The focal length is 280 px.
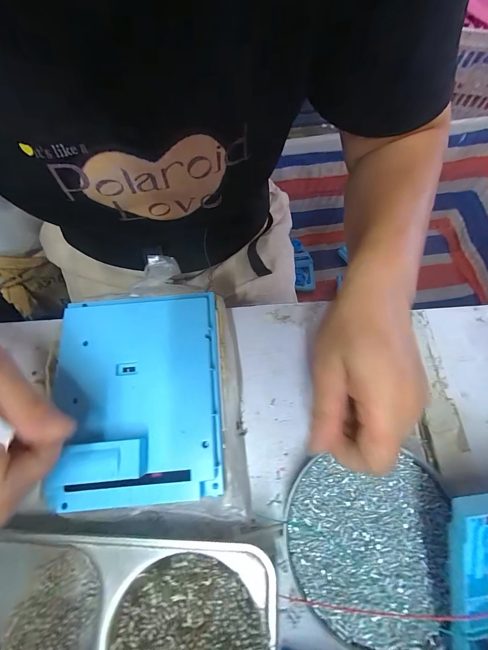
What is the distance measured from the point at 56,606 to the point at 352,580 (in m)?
0.219

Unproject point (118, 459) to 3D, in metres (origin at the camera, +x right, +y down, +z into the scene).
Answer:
(-0.083, 0.088, 0.182)

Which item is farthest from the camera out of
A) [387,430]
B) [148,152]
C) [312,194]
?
[312,194]

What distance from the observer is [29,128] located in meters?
0.157

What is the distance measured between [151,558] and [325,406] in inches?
6.33

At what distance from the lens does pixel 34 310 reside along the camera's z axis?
0.638 m

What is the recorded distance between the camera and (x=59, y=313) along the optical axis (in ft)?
2.259

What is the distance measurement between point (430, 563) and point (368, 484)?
2.50 inches

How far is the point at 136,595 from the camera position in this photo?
18.7cm

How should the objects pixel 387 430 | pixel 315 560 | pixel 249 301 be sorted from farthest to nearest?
pixel 249 301, pixel 315 560, pixel 387 430

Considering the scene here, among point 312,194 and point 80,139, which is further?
point 312,194

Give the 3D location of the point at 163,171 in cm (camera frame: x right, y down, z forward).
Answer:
(-5.7, -10.8, 19.4)

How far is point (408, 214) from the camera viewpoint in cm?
23.8

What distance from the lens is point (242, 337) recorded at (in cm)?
28.4

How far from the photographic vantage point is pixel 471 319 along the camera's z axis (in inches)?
11.34

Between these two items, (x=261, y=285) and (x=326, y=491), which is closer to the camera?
(x=326, y=491)

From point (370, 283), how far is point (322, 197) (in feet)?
2.814

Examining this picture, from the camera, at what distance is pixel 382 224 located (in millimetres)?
221

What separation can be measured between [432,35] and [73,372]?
364 millimetres

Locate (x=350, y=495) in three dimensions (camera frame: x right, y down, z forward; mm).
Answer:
(88, 142, 232)

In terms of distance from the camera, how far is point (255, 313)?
0.293 meters

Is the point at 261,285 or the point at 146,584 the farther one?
the point at 261,285

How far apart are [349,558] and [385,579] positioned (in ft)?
0.092
